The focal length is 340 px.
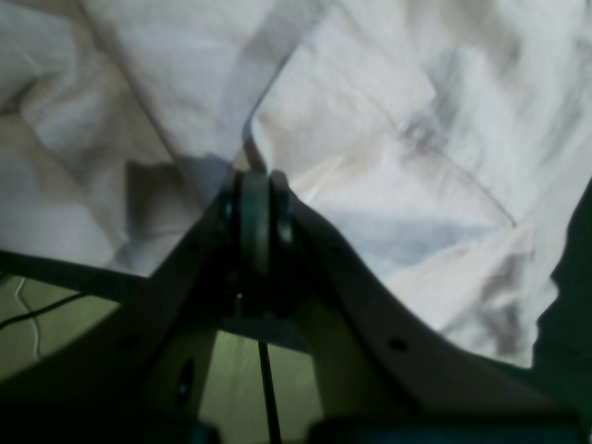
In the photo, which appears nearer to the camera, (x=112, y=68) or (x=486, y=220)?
(x=112, y=68)

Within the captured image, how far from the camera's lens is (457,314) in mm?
214

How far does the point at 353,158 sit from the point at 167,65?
8.7 centimetres

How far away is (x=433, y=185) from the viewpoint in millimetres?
166

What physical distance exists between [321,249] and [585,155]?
18.7 cm

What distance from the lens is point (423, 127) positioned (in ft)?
0.523

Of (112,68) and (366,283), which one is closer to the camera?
(366,283)

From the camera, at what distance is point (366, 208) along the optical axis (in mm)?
162

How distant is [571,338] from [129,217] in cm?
28.4

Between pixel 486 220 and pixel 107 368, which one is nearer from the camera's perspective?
pixel 107 368

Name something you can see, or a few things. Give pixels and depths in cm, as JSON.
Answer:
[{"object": "T-shirt", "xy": [390, 123], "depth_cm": 15.4}]

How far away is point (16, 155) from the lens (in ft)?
0.418

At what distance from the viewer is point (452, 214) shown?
6.74 inches

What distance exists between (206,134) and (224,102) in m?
0.015

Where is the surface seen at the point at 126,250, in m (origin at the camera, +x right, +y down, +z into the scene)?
(-0.080, 0.013, 0.151)

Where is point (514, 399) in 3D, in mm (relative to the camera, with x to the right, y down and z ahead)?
(31, 25, 51)

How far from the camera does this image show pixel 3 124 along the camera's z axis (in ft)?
0.404

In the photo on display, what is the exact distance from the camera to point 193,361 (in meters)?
0.074
